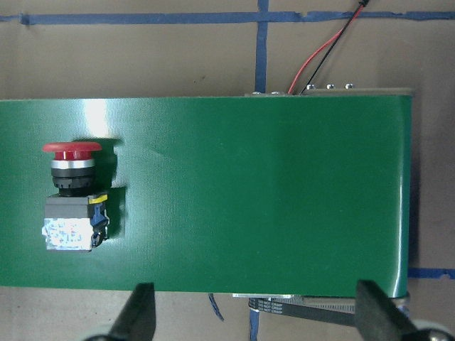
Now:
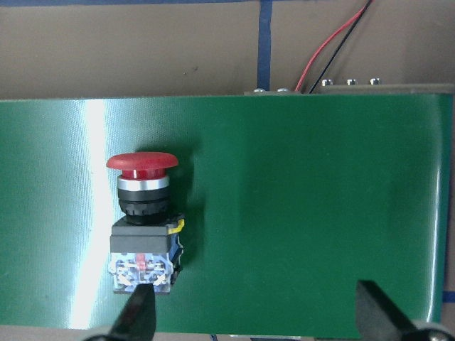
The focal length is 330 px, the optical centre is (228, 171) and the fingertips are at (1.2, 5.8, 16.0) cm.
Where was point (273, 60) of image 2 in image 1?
[268, 70]
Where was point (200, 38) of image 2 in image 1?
[207, 51]
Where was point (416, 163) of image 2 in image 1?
[382, 154]
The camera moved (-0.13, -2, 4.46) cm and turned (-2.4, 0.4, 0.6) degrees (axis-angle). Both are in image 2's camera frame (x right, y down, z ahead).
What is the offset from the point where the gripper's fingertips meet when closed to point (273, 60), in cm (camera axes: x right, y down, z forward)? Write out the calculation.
Match in image 1: (268, 70)
Lens distortion: small
Without the rotation = (268, 70) rotated by (2.4, -0.4, -0.6) degrees = (265, 54)
Parallax in x = 265 − 273 = -8 px, too small to triangulate
Depth by eye ≈ 26.2 cm
Right of the camera = (x − centre x) × depth ÷ focal length = (273 − 228) × 26.2 ÷ 330 = 3.6 cm
Down from the camera = (y − centre y) × depth ÷ focal length = (60 − 171) × 26.2 ÷ 330 = -8.8 cm
Offset = (right, down, depth) − fingertips = (3.6, -8.8, 26.2) − (1.2, 5.8, 16.0) = (2.4, -14.6, 10.2) cm
Between the fingers? no
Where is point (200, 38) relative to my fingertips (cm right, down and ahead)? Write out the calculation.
Match in image 1: (207, 51)
Lens distortion: small
Without the rotation = (207, 51) rotated by (2.4, -0.4, -0.6) degrees = (203, 35)
Parallax in x = 203 − 200 = 3 px, too small to triangulate
Depth by eye ≈ 26.5 cm
Right of the camera = (x − centre x) × depth ÷ focal length = (200 − 228) × 26.5 ÷ 330 = -2.2 cm
Down from the camera = (y − centre y) × depth ÷ focal length = (38 − 171) × 26.5 ÷ 330 = -10.7 cm
Offset = (right, down, depth) − fingertips = (-2.2, -10.7, 26.5) − (1.2, 5.8, 16.0) = (-3.4, -16.5, 10.5) cm
Between the fingers? no
